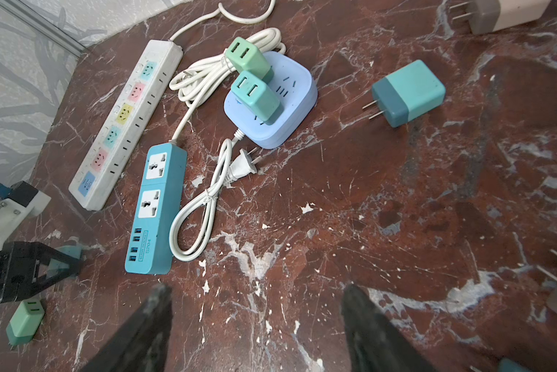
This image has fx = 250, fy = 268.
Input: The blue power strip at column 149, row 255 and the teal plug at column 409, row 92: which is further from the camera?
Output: Looks like the blue power strip.
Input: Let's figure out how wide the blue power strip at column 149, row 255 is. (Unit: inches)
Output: I'd put it at 2 inches.
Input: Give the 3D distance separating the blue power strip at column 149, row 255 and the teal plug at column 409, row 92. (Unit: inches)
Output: That's roughly 13 inches.
